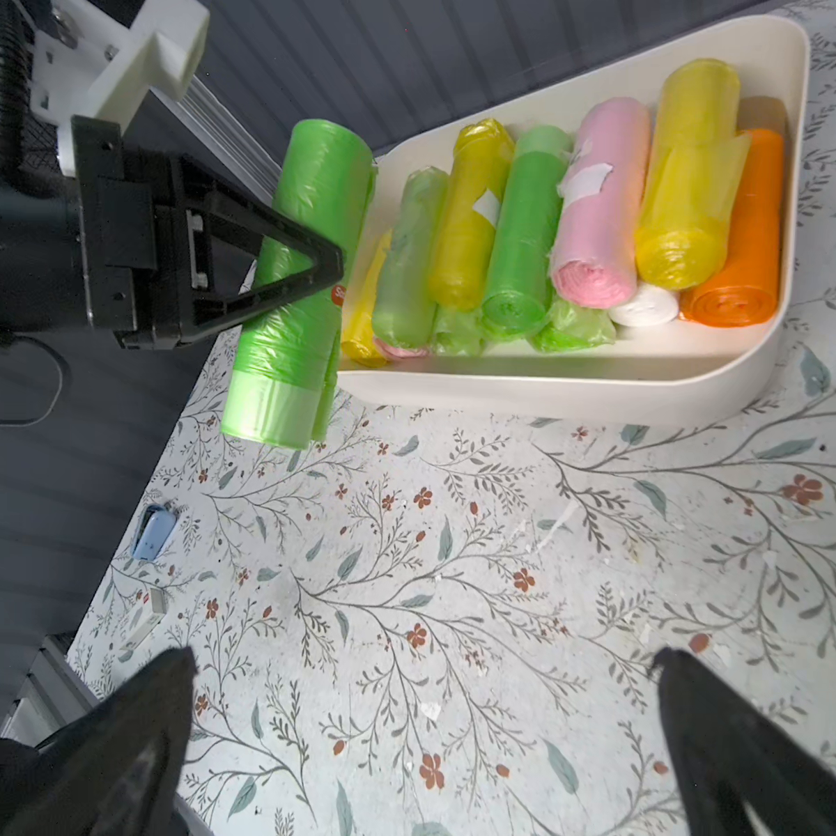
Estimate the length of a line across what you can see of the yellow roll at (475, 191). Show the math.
Actual size: about 15.5 cm
Edge pixels: (450, 307), (491, 119)
Size in pixels = sqrt((491 - 450)^2 + (307 - 119)^2) = 192 px
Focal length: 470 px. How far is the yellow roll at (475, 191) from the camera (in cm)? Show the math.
Distance = focal length * actual size / size in pixels = 470 * 15.5 / 192 = 37.9 cm
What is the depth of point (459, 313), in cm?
37.7
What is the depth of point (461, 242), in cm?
35.1
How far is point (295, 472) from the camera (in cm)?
48.5
